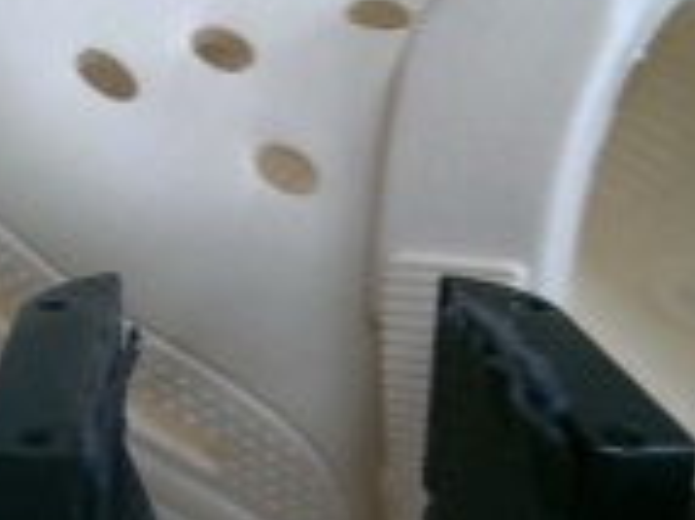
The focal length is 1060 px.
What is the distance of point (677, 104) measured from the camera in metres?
0.176

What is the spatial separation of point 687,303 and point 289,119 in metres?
0.089

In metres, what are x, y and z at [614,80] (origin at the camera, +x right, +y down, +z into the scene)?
(0.029, -0.019, 0.125)

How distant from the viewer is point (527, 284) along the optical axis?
10.8 cm

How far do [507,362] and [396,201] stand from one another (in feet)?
0.145

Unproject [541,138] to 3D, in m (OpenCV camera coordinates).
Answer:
(0.020, -0.013, 0.118)

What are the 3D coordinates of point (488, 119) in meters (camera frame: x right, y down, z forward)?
(0.016, -0.016, 0.130)

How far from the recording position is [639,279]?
197 millimetres

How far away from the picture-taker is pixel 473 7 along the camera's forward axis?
0.138 meters

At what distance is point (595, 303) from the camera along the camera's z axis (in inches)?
7.98

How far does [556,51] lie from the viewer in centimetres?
13.2

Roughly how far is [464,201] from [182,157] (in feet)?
0.131

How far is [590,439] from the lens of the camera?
0.256 feet

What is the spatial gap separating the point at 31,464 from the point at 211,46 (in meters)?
0.087

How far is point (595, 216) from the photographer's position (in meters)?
0.195

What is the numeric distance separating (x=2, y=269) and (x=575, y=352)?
0.260 feet

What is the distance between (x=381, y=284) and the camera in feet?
0.397
